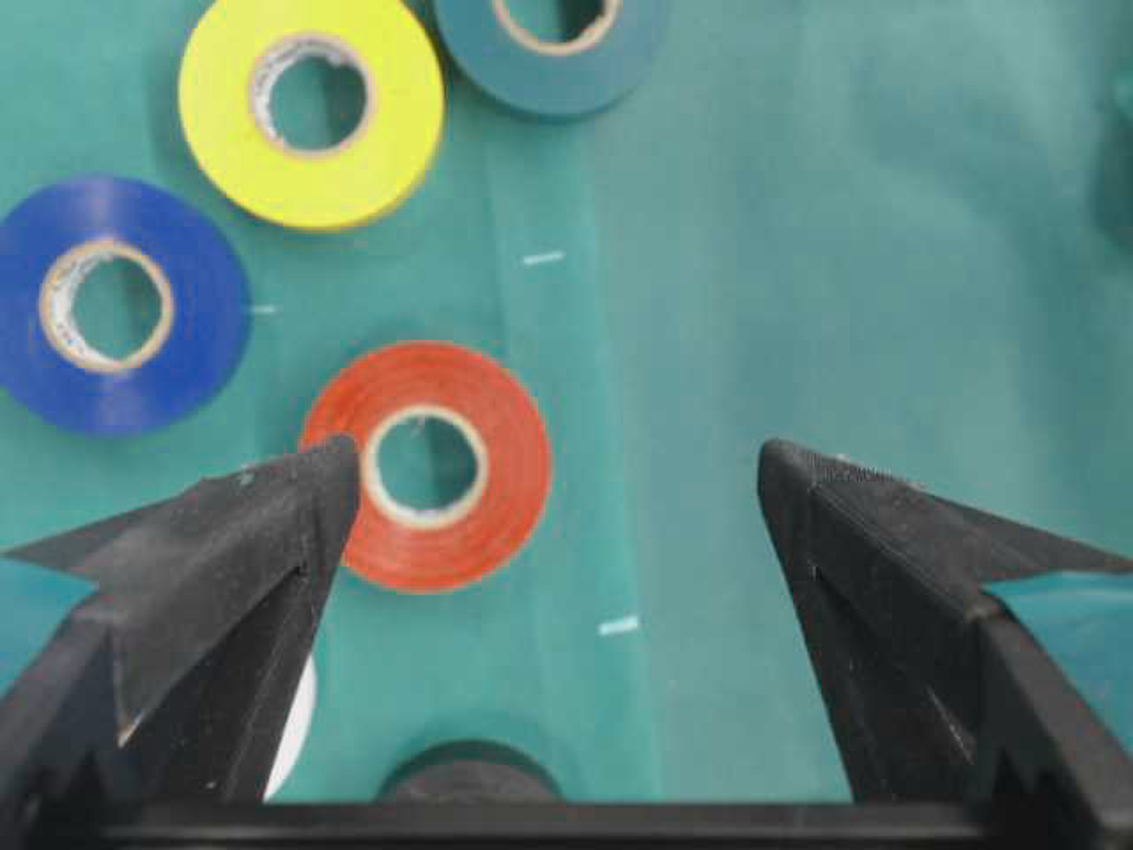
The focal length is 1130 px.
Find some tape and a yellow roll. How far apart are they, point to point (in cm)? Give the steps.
Tape: at (429, 463), depth ≈ 35.8 cm
Yellow roll: at (312, 108), depth ≈ 34.8 cm
Offset across the image ≈ 11.5 cm
Depth offset = 35.8 − 34.8 = 1.0 cm
Distance = √(offset across the image² + depth offset²) = √(11.5² + 1.0²) = 11.5 cm
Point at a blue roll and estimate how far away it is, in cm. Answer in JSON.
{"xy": [110, 301], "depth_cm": 34.7}
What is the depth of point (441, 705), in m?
0.36
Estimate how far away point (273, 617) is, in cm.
13.1
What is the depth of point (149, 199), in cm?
32.9
